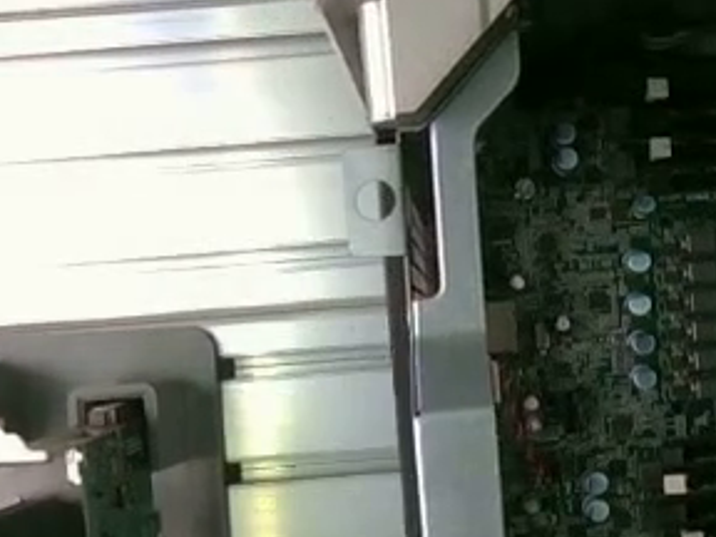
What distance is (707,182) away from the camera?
13.39 inches

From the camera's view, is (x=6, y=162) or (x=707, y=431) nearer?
(x=707, y=431)

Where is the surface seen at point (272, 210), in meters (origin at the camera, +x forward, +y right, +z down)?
(0.379, -0.031, -0.021)

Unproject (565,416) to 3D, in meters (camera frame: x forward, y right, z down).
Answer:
(0.338, 0.073, 0.052)

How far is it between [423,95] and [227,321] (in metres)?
0.190

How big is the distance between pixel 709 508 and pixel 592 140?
138mm

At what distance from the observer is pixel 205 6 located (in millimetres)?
388

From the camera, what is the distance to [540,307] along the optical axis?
0.346 metres

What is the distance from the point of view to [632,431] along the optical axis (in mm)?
339

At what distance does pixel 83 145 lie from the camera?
1.284 feet

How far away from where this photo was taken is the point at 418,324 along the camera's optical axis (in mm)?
218

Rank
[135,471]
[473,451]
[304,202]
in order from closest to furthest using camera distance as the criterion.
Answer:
[473,451] → [135,471] → [304,202]

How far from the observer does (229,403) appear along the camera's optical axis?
37.7cm

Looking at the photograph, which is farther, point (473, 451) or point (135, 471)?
point (135, 471)

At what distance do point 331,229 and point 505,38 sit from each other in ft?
0.543

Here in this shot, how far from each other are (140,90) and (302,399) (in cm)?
13.1

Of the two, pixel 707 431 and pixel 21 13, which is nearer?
pixel 707 431

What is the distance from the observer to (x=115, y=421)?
325 mm

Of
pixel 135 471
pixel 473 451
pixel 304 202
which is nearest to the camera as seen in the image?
pixel 473 451

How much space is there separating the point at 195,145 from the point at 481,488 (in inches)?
8.85

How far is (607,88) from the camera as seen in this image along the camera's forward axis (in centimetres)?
34.7

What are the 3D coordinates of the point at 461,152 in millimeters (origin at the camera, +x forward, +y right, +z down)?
(219, 23, -25)

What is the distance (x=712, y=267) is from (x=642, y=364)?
0.138ft
